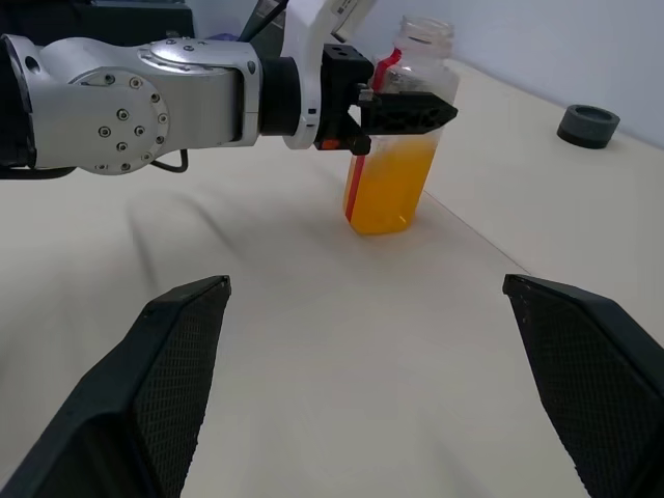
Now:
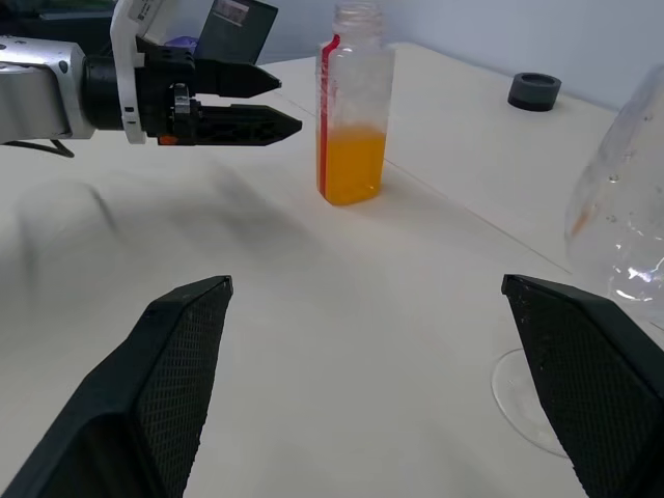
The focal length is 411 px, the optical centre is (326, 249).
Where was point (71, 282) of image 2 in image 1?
[66, 294]
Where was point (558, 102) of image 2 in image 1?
[613, 140]
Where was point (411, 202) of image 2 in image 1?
[446, 239]
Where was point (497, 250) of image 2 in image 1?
hidden
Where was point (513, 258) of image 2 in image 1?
hidden
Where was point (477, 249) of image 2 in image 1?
hidden
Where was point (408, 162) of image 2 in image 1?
[445, 192]
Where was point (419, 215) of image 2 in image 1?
[454, 255]
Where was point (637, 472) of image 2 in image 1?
on the gripper
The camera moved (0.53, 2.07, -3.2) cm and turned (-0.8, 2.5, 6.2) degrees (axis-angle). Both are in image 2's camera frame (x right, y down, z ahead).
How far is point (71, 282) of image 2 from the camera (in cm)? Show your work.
Same point in image 1: (66, 294)
Lens distortion: small
Without the rotation = (66, 294) rotated by (0.8, -2.5, -6.2) degrees = (47, 319)
Disparity in y = 319 - 282 = 37 px
Pixels from centre = 319 - 249 = 70 px
Depth = (focal length × move down - pixels from centre × move ahead) / disparity = (411 × 2.07 - 70 × (-3.2)) / 37 = (850.77 - (-224)) / 37 = 1074.77 / 37 = 29.0 cm
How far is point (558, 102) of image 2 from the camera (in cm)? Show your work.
Same point in image 1: (613, 140)
Lens distortion: small
Without the rotation = (613, 140) rotated by (0.8, -2.5, -6.2) degrees = (575, 108)
Disparity in x = 575 - 558 = 17 px
Pixels from centre = 575 - 326 = 249 px
Depth = (focal length × move right - pixels from centre × move ahead) / disparity = (411 × 0.53 - 249 × (-3.2)) / 17 = (217.83 - (-796.8)) / 17 = 1014.63 / 17 = 59.7 cm
